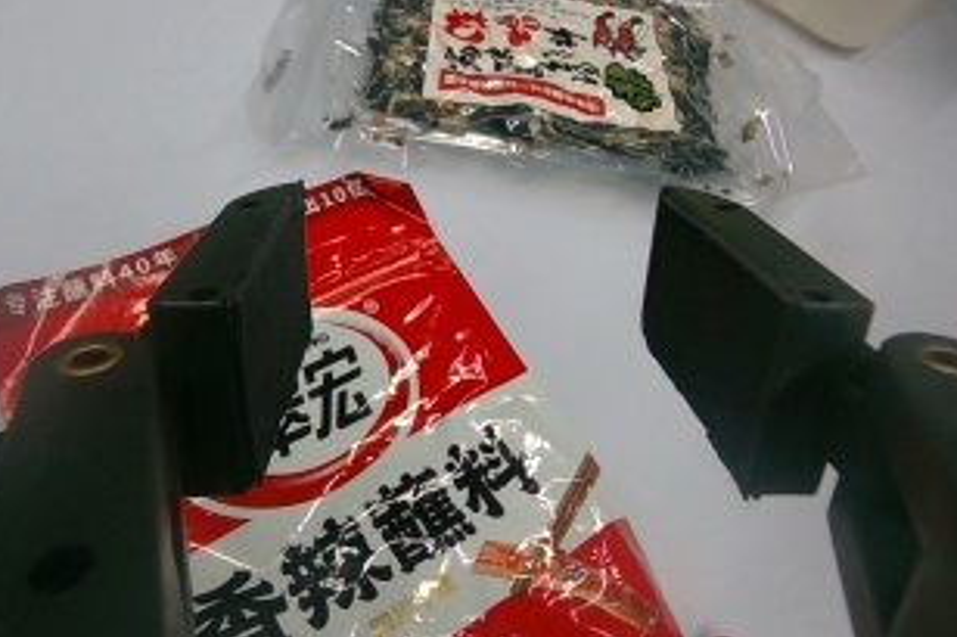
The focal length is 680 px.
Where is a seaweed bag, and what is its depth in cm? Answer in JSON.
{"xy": [448, 45], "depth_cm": 32.1}
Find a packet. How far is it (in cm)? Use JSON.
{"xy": [430, 523], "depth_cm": 20.4}
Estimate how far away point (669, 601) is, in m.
0.207
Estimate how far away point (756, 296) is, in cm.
8.1
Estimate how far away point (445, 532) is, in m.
0.203
